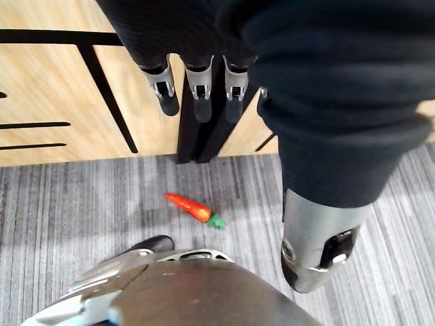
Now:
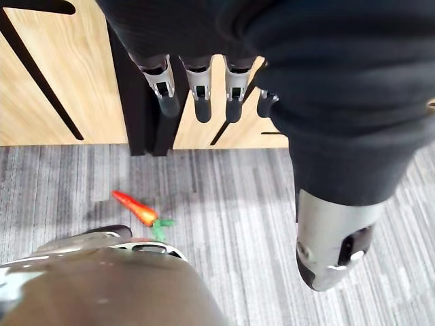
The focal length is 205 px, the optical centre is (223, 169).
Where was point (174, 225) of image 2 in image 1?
[221, 230]
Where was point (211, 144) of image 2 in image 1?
[256, 150]
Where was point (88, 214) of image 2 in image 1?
[141, 222]
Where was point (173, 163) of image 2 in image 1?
[216, 169]
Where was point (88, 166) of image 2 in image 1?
[138, 175]
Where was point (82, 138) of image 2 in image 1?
[136, 151]
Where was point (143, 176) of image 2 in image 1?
[189, 183]
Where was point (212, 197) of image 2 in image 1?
[255, 202]
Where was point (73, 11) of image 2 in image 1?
hidden
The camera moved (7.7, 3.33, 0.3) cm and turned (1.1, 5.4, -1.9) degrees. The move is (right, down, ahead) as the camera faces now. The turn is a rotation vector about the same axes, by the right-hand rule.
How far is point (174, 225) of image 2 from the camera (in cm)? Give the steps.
Match in image 1: (221, 230)
Lens distortion: small
Without the rotation = (221, 230) rotated by (-1.1, -5.4, 1.9) degrees = (199, 234)
Parallax in x = 199 - 174 = 25 px
Pixels from centre = 199 - 223 = -24 px
Depth = (focal length · move right - pixels from centre · move ahead) / parallax = (205 · 7.7 - (-24) · 0.3) / 25 = (1578.5 - (-7.2)) / 25 = 1585.7 / 25 = 63.4 cm
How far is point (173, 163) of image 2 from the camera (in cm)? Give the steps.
Match in image 1: (216, 169)
Lens distortion: small
Without the rotation = (216, 169) rotated by (-1.1, -5.4, 1.9) degrees = (196, 172)
Parallax in x = 196 - 173 = 23 px
Pixels from centre = 196 - 223 = -27 px
Depth = (focal length · move right - pixels from centre · move ahead) / parallax = (205 · 7.7 - (-27) · 0.3) / 23 = (1578.5 - (-8.1)) / 23 = 1586.6 / 23 = 69.0 cm
